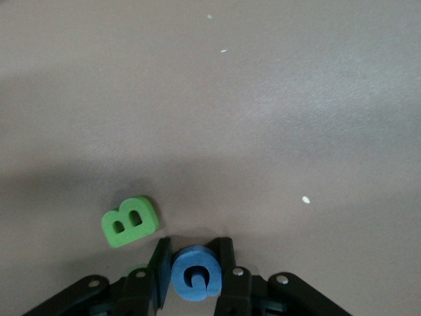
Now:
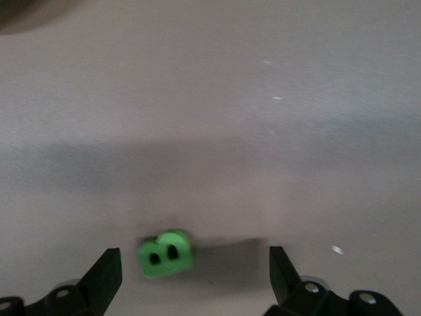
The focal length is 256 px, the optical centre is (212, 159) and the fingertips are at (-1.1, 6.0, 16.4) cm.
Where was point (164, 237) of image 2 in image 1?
[126, 203]
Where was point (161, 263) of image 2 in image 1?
[125, 230]
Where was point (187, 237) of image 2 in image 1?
[150, 202]
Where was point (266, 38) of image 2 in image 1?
out of view
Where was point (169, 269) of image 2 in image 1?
[133, 235]
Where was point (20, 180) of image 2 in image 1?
out of view
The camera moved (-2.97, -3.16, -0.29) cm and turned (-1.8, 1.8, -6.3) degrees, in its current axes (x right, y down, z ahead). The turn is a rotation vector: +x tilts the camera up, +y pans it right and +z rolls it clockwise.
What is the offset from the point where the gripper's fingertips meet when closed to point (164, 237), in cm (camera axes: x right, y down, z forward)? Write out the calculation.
In image 1: (126, 203)
Lens distortion: small
Corrected for the turn = (126, 203) rotated by (1.8, -1.8, 6.3) degrees = (113, 185)
Shift in y = 185 - 237 = -52 px
Pixels from centre = 185 - 159 = 26 px
Depth = (focal length * move down - pixels from centre * move ahead) / shift = (256 * (-3.16) - 26 * (-0.29)) / (-52) = (-808.96 - (-7.54)) / (-52) = -801.42 / (-52) = 15.4 cm
Right of the camera = (x - centre x) * depth / focal length = (164 - 212) * 15.4 / 256 = -2.9 cm
Down from the camera = (y - centre y) * depth / focal length = (237 - 159) * 15.4 / 256 = 4.7 cm
From the fingertips = (right, down, depth) - fingertips = (-2.9, 4.7, 15.4) - (-1.1, 6.0, 16.4) = (-1.8, -1.3, -1.0) cm
Between the fingers? maybe
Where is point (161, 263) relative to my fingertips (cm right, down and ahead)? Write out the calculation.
In image 1: (125, 230)
Lens distortion: small
Corrected for the turn = (125, 230) rotated by (1.8, -1.8, 6.3) degrees = (110, 212)
Shift in x = 110 - 161 = -51 px
Pixels from centre = 110 - 212 = -102 px
Depth = (focal length * move right - pixels from centre * move ahead) / shift = (256 * (-2.97) - (-102) * (-0.29)) / (-51) = (-760.32 - 29.58) / (-51) = -789.9 / (-51) = 15.5 cm
Right of the camera = (x - centre x) * depth / focal length = (161 - 212) * 15.5 / 256 = -3.1 cm
Down from the camera = (y - centre y) * depth / focal length = (263 - 159) * 15.5 / 256 = 6.3 cm
From the fingertips = (right, down, depth) - fingertips = (-3.1, 6.3, 15.5) - (-1.1, 6.0, 16.4) = (-2.0, 0.3, -0.9) cm
Between the fingers? maybe
